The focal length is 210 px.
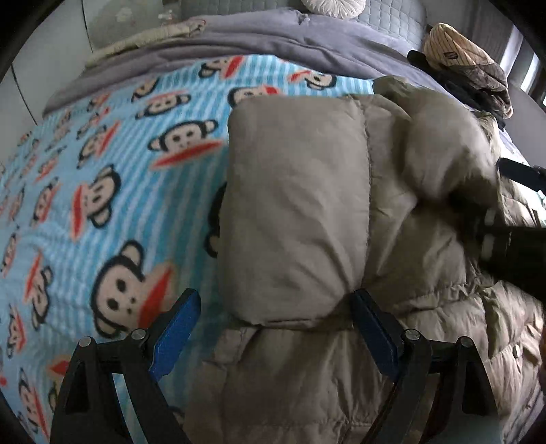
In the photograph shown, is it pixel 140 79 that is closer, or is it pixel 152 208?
pixel 152 208

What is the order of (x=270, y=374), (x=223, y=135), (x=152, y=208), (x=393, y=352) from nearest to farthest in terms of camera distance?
(x=393, y=352) < (x=270, y=374) < (x=152, y=208) < (x=223, y=135)

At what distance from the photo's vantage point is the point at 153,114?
0.202m

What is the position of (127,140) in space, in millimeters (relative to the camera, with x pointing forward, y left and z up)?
(182, 169, 106)

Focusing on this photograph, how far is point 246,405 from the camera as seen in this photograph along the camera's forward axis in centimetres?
7.7

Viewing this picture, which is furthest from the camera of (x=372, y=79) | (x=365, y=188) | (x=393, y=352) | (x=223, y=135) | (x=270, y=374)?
(x=372, y=79)

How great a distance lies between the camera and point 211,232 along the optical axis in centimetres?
14.2

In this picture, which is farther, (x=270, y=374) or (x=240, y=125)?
(x=240, y=125)

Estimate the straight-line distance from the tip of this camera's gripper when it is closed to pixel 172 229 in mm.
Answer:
83

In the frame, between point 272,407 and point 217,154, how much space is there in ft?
0.630

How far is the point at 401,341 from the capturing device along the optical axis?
0.063 metres

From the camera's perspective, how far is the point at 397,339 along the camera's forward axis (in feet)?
0.210

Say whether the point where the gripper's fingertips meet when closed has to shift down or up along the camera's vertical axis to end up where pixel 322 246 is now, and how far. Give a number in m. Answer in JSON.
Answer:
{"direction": "up", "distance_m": 0.029}

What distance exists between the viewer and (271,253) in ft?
0.312

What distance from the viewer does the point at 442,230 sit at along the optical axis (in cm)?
10.2

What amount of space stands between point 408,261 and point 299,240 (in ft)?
0.217

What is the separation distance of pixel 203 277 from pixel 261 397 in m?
0.080

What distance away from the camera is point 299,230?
96 mm

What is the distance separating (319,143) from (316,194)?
0.105 ft

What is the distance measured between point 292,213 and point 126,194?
15.0cm

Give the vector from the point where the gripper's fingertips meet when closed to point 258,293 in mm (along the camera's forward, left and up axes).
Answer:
(-36, 7, 7)

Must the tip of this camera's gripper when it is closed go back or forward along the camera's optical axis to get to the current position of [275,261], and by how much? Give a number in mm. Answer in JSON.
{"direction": "back", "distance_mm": 36}

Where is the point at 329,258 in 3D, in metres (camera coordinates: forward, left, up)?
(0.098, -0.026, -0.012)

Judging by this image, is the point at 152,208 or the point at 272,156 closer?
the point at 272,156

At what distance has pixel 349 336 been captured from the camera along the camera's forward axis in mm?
95

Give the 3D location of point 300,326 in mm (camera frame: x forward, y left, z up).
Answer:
(97, -13, -46)

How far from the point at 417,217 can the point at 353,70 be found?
34.5 cm
